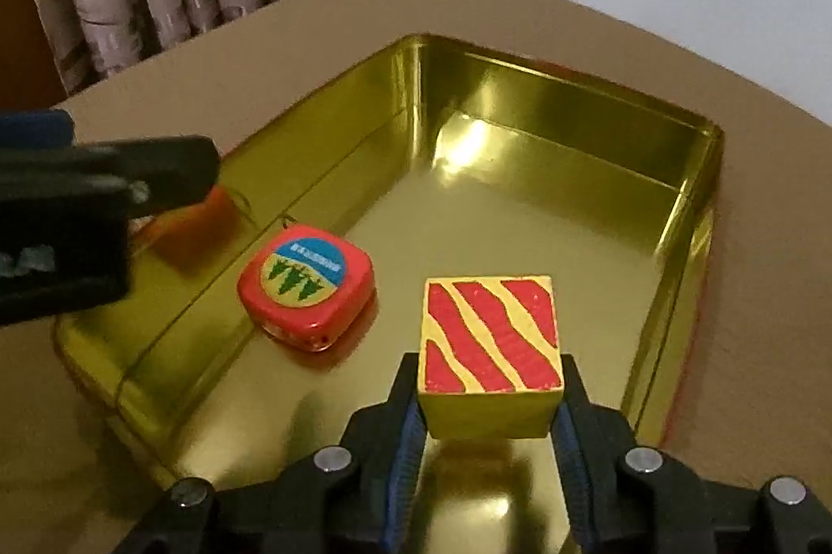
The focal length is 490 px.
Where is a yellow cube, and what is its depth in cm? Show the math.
Pixel: (491, 347)
Edge pixels: (419, 359), (561, 357)
Size in the image = √((561 - 419)² + (359 - 357)²) = 142 px
Actual size ≈ 3.0 cm
Depth = focal length × actual size / size in the image = 490 × 3.0 / 142 = 10.4 cm
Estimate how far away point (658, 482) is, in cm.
6.8
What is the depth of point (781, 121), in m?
0.300
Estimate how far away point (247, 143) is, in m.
0.178
